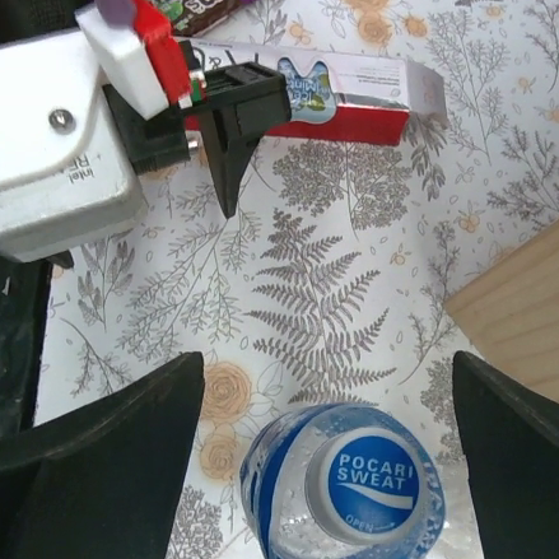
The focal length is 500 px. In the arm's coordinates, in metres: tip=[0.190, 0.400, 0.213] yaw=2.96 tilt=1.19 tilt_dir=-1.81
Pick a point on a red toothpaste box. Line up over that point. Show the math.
Red toothpaste box: at (349, 97)
Spot straight below the gripper: (283, 418)
Error right in the picture ≈ 0.035 m
Error up in the picture ≈ 0.222 m
Picture right, in the arm's axes = (cos(yaw), sin(yaw)) = (cos(2.96), sin(2.96)) = (-0.984, 0.181)
Picture up, in the arm's axes = (-sin(yaw), cos(yaw)) = (-0.181, -0.984)
Move = error right * picture right + error up * picture up = 0.035 * (-0.984, 0.181) + 0.222 * (-0.181, -0.984) = (-0.075, -0.212) m
Goal = tip + move = (0.190, 0.400) + (-0.075, -0.212) = (0.115, 0.188) m
Distance to move = sqrt((-0.075)^2 + (-0.212)^2) = 0.225 m
Lined up to begin with (within 0.02 m)? 0.225 >= 0.02, so no
